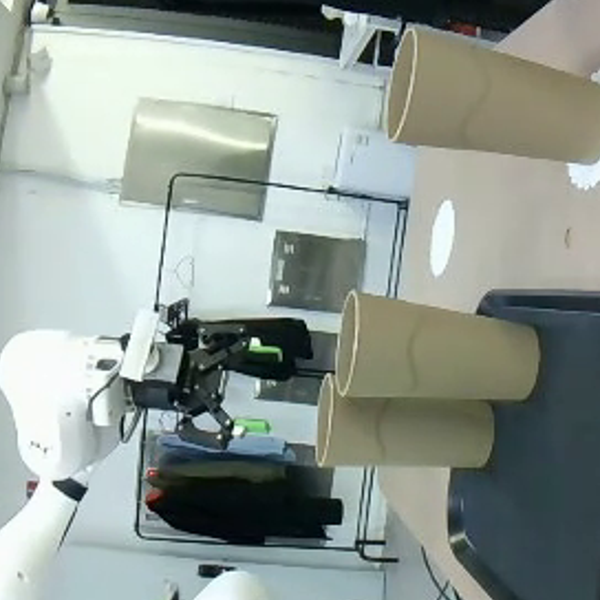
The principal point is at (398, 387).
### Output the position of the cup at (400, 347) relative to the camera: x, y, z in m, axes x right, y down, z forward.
(-0.002, -0.033, 0.614)

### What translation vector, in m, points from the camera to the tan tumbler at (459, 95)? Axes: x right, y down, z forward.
(0.039, -0.200, 0.519)

